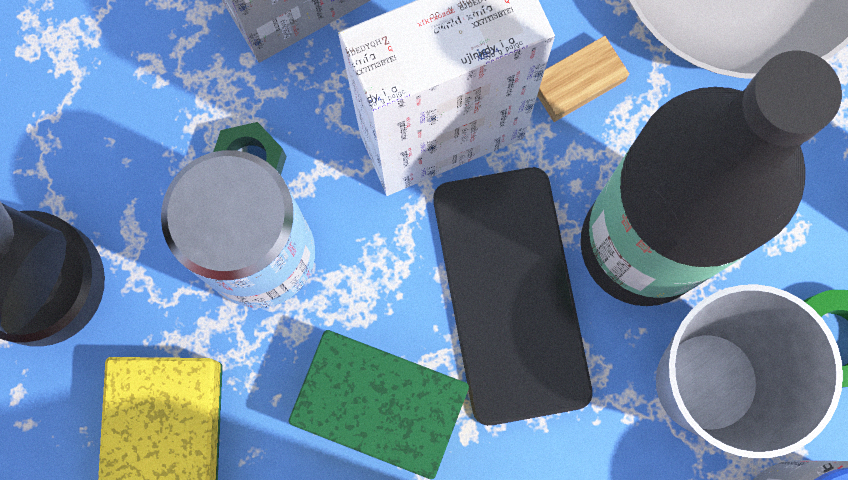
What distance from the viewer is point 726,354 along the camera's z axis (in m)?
0.693

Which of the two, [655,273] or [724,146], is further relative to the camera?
[655,273]

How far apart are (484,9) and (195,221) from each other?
0.176m

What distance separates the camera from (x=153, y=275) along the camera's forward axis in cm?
70.7

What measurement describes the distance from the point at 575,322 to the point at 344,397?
0.464 feet

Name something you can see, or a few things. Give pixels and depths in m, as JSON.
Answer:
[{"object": "box", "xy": [444, 82], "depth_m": 0.541}, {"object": "block", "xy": [581, 78], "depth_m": 0.711}]

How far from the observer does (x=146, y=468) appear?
2.161ft

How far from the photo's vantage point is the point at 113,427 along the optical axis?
2.174 feet

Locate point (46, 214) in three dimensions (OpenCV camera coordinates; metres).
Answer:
(-0.215, -0.015, 0.681)

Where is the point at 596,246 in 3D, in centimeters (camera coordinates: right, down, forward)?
(9.5, 0.4, 65.4)

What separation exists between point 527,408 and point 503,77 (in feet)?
0.682

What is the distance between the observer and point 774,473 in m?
0.652

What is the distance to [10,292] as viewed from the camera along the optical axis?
1.913ft

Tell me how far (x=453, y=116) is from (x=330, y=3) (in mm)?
146

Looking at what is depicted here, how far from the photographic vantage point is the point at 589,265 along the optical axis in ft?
2.281

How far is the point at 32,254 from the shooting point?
1.930 feet

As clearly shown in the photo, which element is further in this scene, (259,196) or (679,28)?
(679,28)

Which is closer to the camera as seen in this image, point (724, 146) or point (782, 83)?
point (782, 83)
